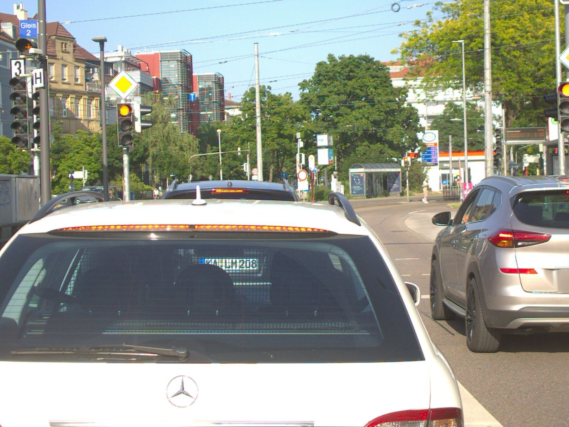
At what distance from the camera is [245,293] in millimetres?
3657

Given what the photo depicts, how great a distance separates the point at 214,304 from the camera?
385 centimetres

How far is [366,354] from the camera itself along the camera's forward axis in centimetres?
347

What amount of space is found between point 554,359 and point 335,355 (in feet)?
25.9

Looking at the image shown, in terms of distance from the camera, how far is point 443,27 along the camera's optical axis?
6945cm

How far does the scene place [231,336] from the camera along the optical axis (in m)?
3.46

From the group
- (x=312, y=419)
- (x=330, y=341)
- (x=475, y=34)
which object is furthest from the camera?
(x=475, y=34)

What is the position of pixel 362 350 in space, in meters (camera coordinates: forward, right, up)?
(3.64, 0.23, -0.41)

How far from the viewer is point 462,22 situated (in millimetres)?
67456

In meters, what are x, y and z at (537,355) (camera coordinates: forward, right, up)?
(11.24, 2.33, -1.30)

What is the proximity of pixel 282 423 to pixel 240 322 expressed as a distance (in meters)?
0.31

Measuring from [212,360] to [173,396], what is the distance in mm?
145

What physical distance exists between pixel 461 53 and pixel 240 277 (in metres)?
66.2

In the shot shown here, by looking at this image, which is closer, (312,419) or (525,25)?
(312,419)

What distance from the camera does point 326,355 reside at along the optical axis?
3.52 m

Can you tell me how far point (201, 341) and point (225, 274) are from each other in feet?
1.06

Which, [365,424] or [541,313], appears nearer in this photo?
[365,424]

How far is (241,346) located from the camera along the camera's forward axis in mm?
3402

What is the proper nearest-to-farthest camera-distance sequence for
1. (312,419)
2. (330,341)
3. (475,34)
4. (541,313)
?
(312,419), (330,341), (541,313), (475,34)

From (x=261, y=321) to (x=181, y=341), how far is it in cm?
23

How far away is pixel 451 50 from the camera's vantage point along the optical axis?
69714 millimetres

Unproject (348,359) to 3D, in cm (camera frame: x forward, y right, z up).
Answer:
(343, 18, -41)

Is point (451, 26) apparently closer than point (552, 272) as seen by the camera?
No
